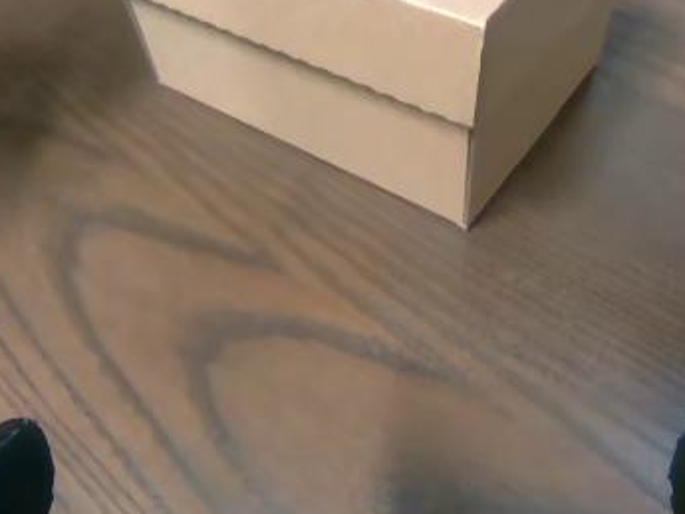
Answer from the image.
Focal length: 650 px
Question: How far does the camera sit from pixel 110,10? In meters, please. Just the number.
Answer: 0.402

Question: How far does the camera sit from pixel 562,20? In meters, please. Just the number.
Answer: 0.244

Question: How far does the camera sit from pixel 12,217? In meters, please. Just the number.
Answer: 0.301

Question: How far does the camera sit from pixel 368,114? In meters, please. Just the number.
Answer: 0.253

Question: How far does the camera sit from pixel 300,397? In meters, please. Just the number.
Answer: 0.232

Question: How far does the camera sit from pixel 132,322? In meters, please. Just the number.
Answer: 0.259

